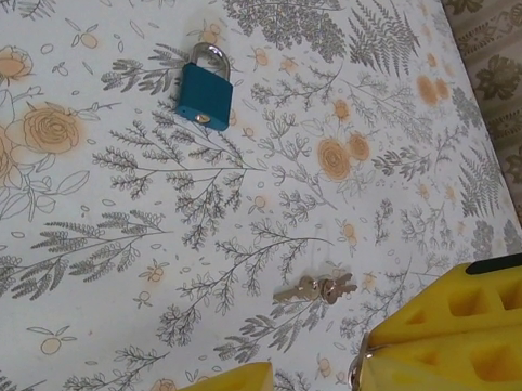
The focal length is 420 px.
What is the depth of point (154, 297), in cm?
24.8
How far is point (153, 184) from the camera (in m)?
0.263
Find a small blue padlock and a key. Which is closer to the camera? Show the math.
Small blue padlock: at (205, 90), depth ≈ 28.7 cm
Key: at (305, 289), depth ≈ 32.4 cm
Comparison: 28.7 < 32.4
Closer: small blue padlock
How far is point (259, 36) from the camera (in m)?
0.351
